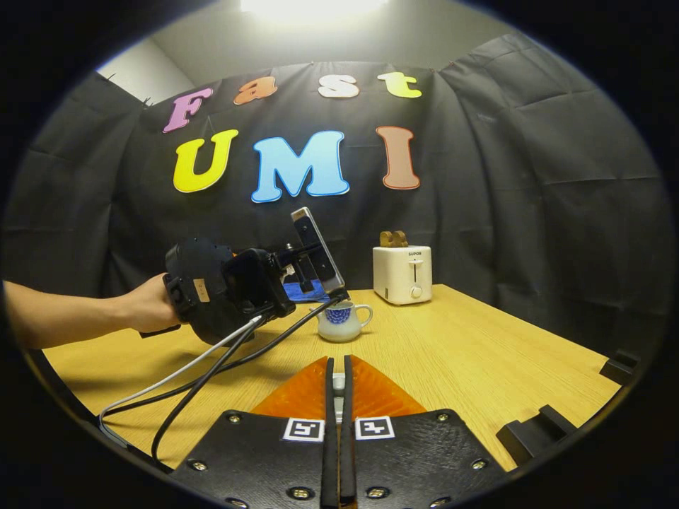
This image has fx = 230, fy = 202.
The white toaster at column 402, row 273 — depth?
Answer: 538mm
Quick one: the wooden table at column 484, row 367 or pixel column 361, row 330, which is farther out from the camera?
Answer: pixel column 361, row 330
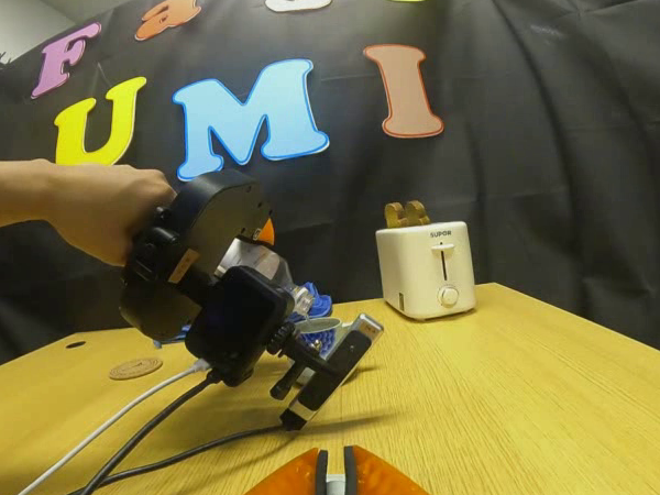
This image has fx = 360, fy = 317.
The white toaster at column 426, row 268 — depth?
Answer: 518mm
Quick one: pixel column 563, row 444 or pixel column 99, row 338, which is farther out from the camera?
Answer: pixel column 99, row 338
